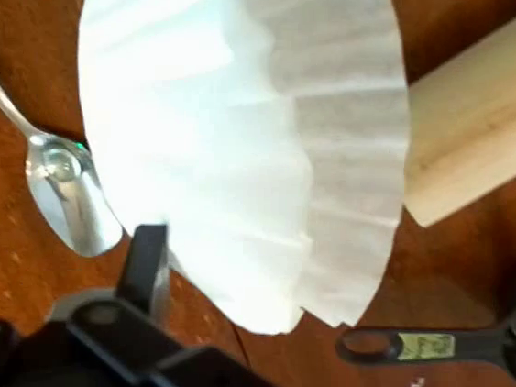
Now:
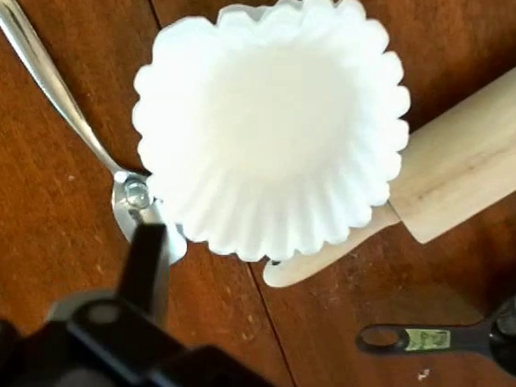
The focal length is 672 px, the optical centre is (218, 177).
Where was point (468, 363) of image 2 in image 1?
[475, 374]
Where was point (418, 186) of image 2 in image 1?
[421, 152]
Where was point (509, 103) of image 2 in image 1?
out of view
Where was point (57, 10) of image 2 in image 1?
out of view
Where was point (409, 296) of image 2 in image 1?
[403, 292]
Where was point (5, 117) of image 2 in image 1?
out of view
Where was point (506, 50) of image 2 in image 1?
out of view
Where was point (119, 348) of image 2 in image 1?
on the gripper
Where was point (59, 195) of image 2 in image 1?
out of view
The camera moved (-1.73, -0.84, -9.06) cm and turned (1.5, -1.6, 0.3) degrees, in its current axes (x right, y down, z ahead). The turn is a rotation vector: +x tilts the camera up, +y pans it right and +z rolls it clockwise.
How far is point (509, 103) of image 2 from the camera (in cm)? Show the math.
Same point in image 1: out of view, so can't triangulate
Depth ≈ 34.9 cm
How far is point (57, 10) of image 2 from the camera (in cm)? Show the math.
Same point in image 1: out of view, so can't triangulate
Depth ≈ 38.4 cm
